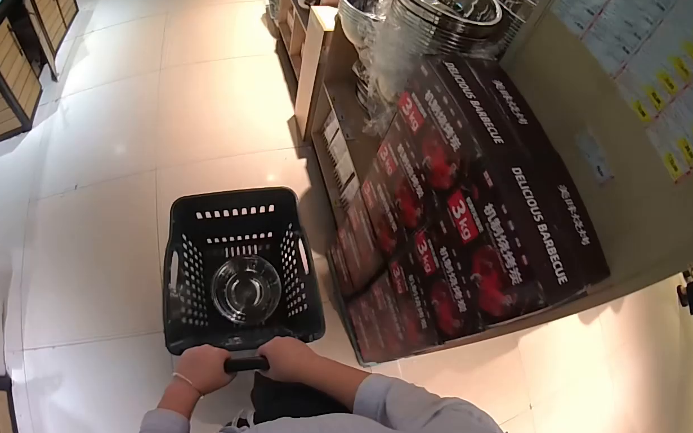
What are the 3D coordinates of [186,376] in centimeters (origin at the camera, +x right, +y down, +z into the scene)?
(-24.5, 24.5, 45.4)

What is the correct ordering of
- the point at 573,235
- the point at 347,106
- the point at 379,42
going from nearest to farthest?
1. the point at 573,235
2. the point at 379,42
3. the point at 347,106

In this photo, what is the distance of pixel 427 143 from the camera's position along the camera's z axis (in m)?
0.666

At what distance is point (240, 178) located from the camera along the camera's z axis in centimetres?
161.4

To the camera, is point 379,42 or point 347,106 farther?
point 347,106

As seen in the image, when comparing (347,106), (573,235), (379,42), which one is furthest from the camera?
(347,106)

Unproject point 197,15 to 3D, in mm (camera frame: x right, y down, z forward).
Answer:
(-966, -1419, 1951)

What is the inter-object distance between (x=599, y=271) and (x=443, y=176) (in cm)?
34.0

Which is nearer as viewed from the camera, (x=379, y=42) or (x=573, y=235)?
(x=573, y=235)

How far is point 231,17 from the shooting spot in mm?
2009

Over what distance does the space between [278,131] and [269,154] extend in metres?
0.156

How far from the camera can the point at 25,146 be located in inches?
55.34

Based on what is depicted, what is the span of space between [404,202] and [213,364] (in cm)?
53.5

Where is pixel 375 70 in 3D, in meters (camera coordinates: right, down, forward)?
(0.082, -0.379, 0.847)

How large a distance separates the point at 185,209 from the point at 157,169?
0.716m

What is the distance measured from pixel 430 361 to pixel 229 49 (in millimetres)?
2123

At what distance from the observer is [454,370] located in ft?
4.832

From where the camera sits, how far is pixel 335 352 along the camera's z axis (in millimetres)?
1342

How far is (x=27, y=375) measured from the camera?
2.977 ft

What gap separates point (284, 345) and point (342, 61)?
105.8 centimetres

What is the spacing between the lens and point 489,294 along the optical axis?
1.808ft

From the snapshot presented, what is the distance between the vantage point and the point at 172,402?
41.6 centimetres
